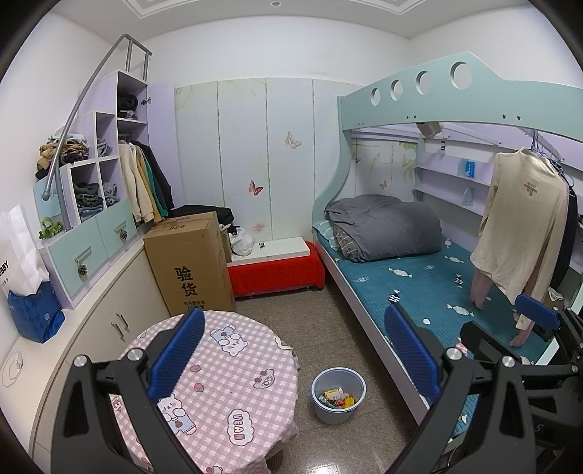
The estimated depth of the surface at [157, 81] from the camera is 1.28 m.
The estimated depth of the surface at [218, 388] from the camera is 0.45 m.
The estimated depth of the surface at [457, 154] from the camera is 1.44 m.
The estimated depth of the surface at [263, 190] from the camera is 1.88 m.
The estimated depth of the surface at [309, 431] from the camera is 0.83 m.
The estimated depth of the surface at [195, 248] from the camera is 1.21 m.
